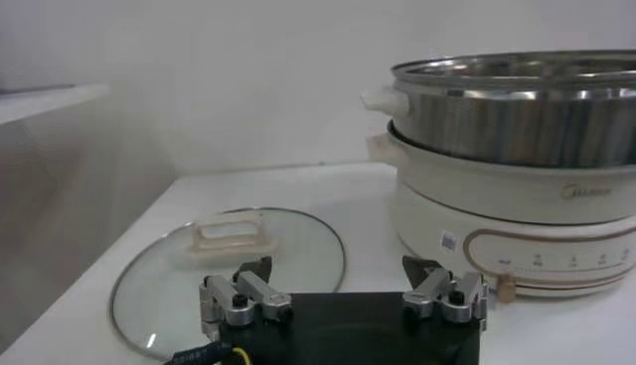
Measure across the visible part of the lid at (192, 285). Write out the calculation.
Physical size ≈ 28.6 cm
Endpoints: (110, 319), (331, 228)
Size in the image = √((331 - 110)² + (319 - 228)²) = 239 px
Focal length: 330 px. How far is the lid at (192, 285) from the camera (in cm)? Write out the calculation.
Depth = focal length · physical size / size in the image = 330 · 28.6 / 239 = 39.5 cm
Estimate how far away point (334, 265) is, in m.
0.41
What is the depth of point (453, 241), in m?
0.34
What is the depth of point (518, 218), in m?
0.30
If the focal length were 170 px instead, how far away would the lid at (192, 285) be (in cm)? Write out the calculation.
Depth = focal length · physical size / size in the image = 170 · 28.6 / 239 = 20.3 cm
